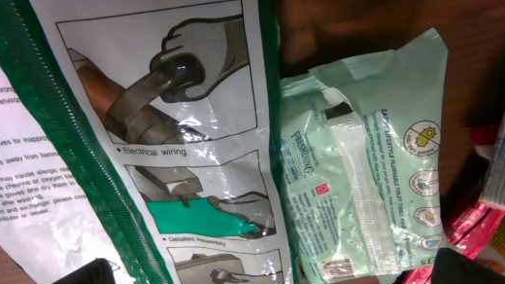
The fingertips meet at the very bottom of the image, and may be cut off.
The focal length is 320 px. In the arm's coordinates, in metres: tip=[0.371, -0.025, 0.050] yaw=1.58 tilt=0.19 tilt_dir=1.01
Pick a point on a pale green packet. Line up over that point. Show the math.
Pale green packet: at (366, 188)
Spot straight below the gripper: (253, 215)
Gap right in the picture ≈ 0.047 m
Gap up in the picture ≈ 0.006 m
Picture right, in the arm's axes = (cos(yaw), sin(yaw)) = (cos(1.58), sin(1.58)) = (-0.009, 1.000)
Picture up, in the arm's axes = (-sin(yaw), cos(yaw)) = (-1.000, -0.009)
Move = gap right * picture right + gap up * picture up = 0.047 * (-0.009, 1.000) + 0.006 * (-1.000, -0.009) = (-0.006, 0.047) m
Target = tip + move = (0.371, -0.025) + (-0.006, 0.047) = (0.365, 0.022) m
Length of the move = sqrt((-0.006)^2 + 0.047^2) = 0.047 m
Lined up before the move (within 0.02 m)? 0.047 >= 0.02, so no
